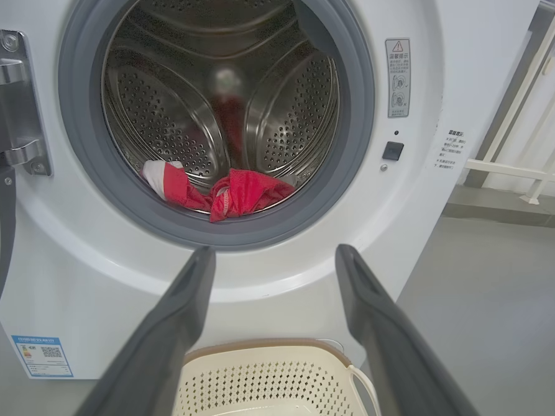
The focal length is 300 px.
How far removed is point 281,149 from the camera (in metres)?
0.70

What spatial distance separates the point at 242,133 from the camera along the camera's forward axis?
670 mm

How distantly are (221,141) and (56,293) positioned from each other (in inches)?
16.97

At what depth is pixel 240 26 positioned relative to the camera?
570 mm

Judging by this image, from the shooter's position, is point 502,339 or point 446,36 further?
point 502,339

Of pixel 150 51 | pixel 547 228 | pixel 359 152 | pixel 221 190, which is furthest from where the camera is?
pixel 547 228

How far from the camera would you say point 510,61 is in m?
0.32

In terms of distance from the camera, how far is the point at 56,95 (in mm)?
296

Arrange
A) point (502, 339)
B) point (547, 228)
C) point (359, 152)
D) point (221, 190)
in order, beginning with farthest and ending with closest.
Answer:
point (547, 228) → point (502, 339) → point (221, 190) → point (359, 152)

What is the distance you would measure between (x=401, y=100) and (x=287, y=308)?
1.046 feet

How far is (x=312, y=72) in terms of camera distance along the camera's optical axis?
2.080 ft

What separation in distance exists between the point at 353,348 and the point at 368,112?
0.40 m

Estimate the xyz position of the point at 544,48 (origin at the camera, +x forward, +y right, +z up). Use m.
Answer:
(1.199, 1.068, 0.643)

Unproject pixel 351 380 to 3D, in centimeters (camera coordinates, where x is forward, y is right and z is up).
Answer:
(45.1, 11.5, -26.8)

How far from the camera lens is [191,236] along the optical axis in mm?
396

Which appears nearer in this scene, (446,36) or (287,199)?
(446,36)

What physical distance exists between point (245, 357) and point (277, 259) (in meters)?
0.18

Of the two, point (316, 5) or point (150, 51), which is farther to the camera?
point (150, 51)

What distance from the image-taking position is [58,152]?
1.051 feet

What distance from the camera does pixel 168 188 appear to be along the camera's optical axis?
41.5 centimetres

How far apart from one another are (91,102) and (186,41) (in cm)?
34.2

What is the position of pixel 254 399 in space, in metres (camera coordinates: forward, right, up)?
(0.508, -0.040, -0.339)

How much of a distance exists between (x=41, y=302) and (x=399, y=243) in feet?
1.62
